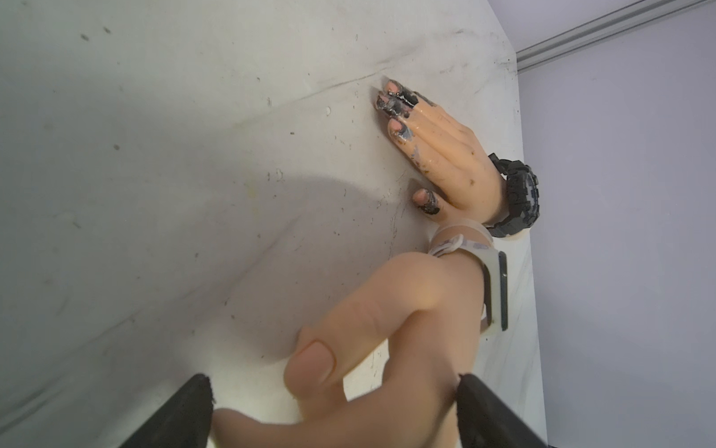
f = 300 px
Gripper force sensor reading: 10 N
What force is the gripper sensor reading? The gripper force sensor reads 10 N.
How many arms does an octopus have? An octopus has eight arms.
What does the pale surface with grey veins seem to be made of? It seems to be made of marble or a marble-look material.
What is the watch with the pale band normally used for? Telling the time
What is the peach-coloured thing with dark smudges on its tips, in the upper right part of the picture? It is a hand resting on the surface.
Quick one: the spot at [631, 337] or the white-and-grey watch near [495, 291], which is farther out from the camera? Use a full sentence. Between the white-and-grey watch near [495, 291] and the spot at [631, 337], the one lying at greater depth is the spot at [631, 337].
Looking at this photo, is the spot at [162, 389] farther from the camera than the black watch near [518, 198]? True or false? false
